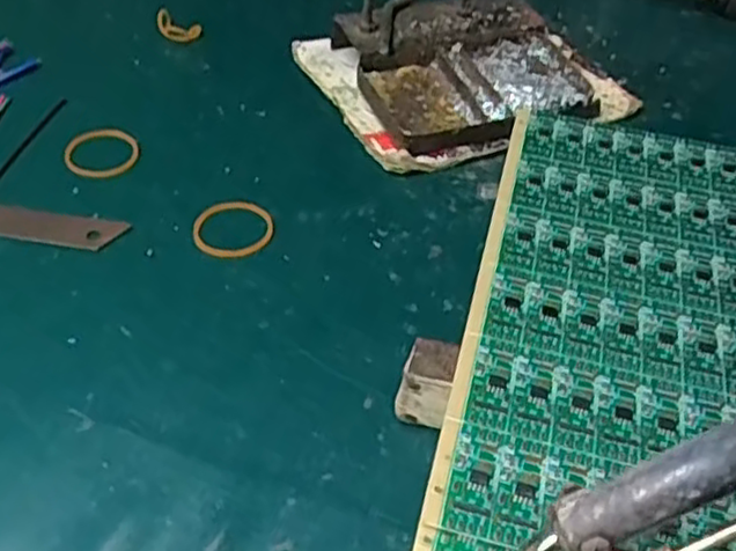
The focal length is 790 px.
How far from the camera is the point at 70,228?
1.071ft

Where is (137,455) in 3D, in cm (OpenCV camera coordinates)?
(-7.5, 5.9, 25.7)

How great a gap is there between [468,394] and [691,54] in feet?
1.100

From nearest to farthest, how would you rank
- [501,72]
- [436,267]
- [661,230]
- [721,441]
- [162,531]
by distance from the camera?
[721,441] → [162,531] → [661,230] → [436,267] → [501,72]

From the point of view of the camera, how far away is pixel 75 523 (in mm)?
239

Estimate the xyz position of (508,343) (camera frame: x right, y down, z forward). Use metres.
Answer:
(0.042, 0.020, 0.238)

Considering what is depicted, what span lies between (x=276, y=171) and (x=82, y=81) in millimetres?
121

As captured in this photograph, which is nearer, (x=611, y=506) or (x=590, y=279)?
(x=611, y=506)

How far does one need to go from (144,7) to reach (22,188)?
6.59 inches

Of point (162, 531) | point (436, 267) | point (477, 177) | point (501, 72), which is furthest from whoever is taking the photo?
point (501, 72)

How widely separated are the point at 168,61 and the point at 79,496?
0.254 m

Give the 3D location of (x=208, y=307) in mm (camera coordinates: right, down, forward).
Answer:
(-61, 12, 304)

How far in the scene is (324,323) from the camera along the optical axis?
0.304 meters

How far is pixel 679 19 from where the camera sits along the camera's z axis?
1.616ft

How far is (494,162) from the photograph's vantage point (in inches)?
14.89

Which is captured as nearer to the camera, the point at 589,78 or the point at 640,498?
the point at 640,498

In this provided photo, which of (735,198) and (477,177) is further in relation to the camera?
(477,177)

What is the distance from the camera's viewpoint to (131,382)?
278 millimetres

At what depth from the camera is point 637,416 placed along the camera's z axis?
221mm

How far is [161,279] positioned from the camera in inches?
12.30

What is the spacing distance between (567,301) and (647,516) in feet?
0.339

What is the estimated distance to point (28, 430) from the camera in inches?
10.28

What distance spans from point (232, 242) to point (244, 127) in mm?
82
